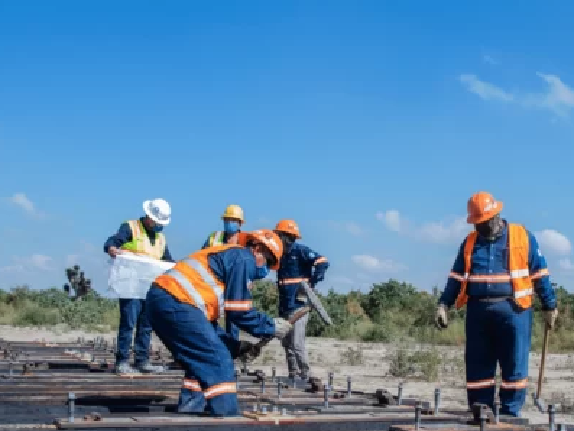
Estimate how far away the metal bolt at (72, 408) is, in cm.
522.3
